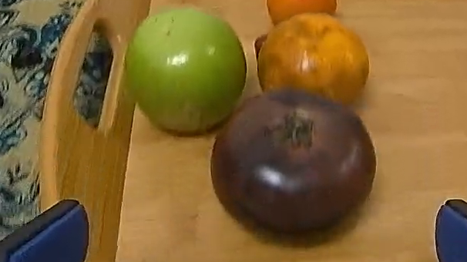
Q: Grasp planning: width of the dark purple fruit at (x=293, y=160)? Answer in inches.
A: In reality, the dark purple fruit at (x=293, y=160) is 2.5 inches wide.
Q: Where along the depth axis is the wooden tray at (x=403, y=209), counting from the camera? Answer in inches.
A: The z-distance from the camera to the wooden tray at (x=403, y=209) is 9.5 inches.
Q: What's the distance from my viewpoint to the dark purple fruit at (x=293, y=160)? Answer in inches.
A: The dark purple fruit at (x=293, y=160) lies at roughly 8.2 inches from the camera.
